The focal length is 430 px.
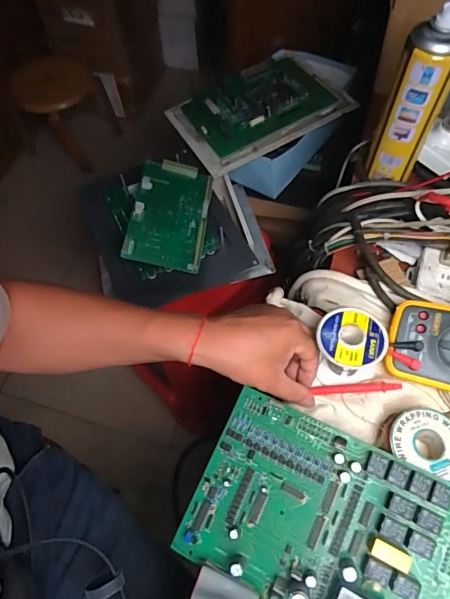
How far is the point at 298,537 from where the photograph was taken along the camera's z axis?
1.218ft

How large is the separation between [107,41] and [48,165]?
0.46 metres

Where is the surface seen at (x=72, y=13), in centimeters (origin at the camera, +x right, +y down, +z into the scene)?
(-46.0, -86.4, 129.2)

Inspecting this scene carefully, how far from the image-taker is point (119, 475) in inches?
41.32

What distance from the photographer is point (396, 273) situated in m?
0.52

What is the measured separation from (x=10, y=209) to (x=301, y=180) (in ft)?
3.50

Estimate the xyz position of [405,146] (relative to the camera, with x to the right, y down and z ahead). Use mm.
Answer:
(230, -196, 545)

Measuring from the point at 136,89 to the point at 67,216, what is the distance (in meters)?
0.52

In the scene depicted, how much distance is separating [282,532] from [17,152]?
1.51m

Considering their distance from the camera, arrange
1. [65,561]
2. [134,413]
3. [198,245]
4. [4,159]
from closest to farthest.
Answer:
[65,561]
[198,245]
[134,413]
[4,159]

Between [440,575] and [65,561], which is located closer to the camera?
[440,575]

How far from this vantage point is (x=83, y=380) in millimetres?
1111

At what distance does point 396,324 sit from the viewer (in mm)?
442

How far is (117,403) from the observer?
1.08 metres

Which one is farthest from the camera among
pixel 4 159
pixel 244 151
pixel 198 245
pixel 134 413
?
pixel 4 159

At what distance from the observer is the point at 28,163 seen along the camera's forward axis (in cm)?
150.5

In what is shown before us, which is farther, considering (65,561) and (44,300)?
(65,561)

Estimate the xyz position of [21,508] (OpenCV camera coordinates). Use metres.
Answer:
(-0.208, 0.214, 0.438)

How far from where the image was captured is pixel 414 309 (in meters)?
0.44

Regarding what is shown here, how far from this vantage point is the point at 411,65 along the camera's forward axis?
1.523ft

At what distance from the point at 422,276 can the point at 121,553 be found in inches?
18.68

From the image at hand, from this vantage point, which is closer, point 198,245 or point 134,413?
point 198,245

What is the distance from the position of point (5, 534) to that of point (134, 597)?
165mm
